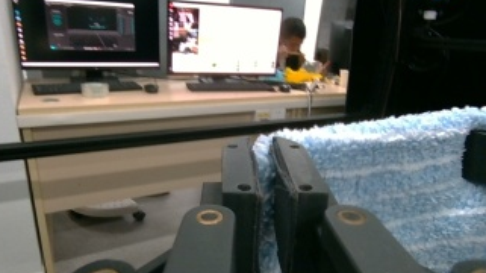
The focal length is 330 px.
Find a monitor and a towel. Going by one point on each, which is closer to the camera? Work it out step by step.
Monitor: at (221, 35), depth ≈ 167.0 cm
Towel: at (386, 160), depth ≈ 13.6 cm
Depths: 13.6 < 167.0
Answer: towel
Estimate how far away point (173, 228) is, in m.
1.752
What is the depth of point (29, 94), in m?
1.232
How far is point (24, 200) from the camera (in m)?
1.167
